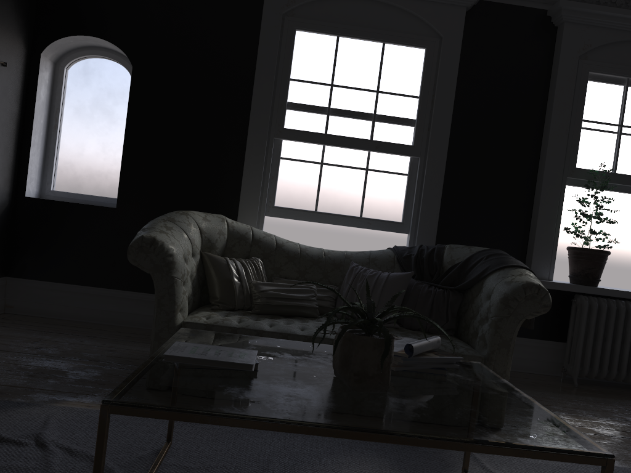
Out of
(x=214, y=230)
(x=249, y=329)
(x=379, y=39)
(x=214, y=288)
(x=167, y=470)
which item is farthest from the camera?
(x=379, y=39)

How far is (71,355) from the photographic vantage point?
389 cm

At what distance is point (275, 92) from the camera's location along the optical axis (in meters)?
5.00

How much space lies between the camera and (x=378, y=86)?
5.05 m

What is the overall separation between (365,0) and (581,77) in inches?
84.6

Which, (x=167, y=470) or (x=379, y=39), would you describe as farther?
(x=379, y=39)

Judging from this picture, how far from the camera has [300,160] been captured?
16.7 feet

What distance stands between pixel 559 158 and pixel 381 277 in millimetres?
2259

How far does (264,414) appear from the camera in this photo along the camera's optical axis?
1528mm

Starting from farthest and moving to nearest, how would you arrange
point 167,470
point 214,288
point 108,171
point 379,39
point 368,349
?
point 108,171
point 379,39
point 214,288
point 167,470
point 368,349

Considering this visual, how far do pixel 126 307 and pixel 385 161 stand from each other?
2774mm

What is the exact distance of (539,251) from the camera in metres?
5.12

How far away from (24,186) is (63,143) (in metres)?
0.61

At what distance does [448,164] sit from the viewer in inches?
205

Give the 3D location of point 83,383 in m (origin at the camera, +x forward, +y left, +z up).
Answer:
(3.33, 1.41, -0.83)

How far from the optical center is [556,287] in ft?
16.3

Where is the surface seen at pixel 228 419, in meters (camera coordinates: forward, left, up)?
(1.50, 0.24, -0.47)

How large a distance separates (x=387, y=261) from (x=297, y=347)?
2.20m

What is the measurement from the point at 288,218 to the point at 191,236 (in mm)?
1324

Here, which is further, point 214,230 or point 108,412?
point 214,230

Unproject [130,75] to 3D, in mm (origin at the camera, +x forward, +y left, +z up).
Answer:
(5316, 1796, 1674)

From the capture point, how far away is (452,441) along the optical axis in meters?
1.53

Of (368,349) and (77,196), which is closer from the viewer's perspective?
(368,349)
